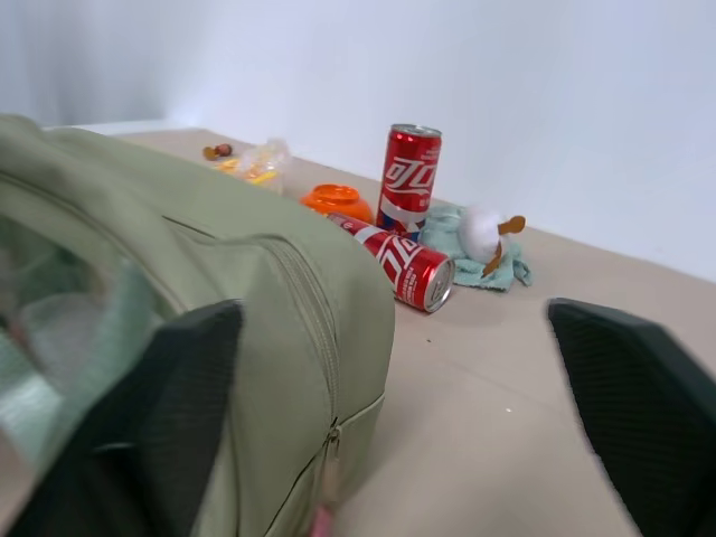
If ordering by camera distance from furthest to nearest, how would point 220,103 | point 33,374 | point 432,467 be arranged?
point 220,103, point 432,467, point 33,374

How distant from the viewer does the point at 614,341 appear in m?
0.08

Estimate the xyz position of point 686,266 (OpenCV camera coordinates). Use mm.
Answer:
(423, -3, 551)

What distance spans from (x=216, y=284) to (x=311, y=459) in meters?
0.07

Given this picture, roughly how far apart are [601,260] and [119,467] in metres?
0.60

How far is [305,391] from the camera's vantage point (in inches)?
5.36

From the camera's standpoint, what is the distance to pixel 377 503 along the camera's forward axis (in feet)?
0.74

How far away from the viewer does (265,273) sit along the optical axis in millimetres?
131

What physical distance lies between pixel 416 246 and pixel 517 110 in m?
0.32

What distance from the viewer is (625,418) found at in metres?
0.07

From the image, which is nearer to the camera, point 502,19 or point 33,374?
point 33,374

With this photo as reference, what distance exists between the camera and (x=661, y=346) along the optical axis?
0.232 ft

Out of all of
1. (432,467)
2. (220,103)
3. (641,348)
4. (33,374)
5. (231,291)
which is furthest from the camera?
(220,103)

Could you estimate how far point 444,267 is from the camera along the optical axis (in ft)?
1.29

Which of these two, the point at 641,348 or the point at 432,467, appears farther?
the point at 432,467

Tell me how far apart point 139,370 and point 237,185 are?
0.12 meters

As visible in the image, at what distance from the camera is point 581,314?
88mm

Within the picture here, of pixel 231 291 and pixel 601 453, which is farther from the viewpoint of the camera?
pixel 231 291

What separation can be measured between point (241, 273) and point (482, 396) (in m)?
0.23

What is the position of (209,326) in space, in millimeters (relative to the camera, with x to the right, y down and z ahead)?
(-27, 11, 83)

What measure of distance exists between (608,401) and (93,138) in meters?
0.21

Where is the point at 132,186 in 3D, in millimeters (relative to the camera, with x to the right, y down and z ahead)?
(-80, -30, 160)

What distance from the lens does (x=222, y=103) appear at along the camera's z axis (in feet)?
2.88
